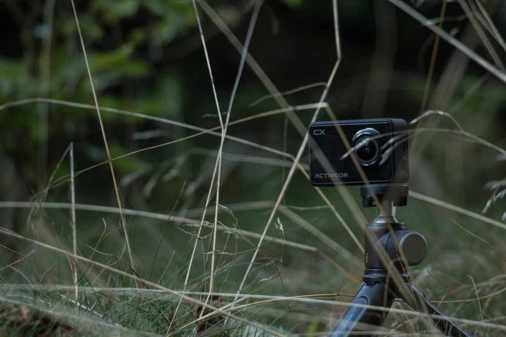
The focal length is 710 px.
(1) How long is the black action camera at pixel 366,149 please? No need to be exact. Reply in plain English.
Solution: The maximum extent of the black action camera at pixel 366,149 is roughly 63 mm.
(2) Actual length of the camera lens, please. No need to be exact. Reply in plain English.
Solution: The longest side of the camera lens is approximately 24 mm.
(3) Can u tell how long the tripod head is
No need to be exact. Reply in plain English.
Solution: The longest measurement of the tripod head is around 60 mm.
(4) Am I right that the tripod head is wider than 70 mm? Write 1 for yes and 0 for no.
Solution: 0
(5) The black plastic tripod knob — how wide is it in reality? No need to be exact. Reply in plain English.
Solution: Measured across, the black plastic tripod knob comes to 19 mm.
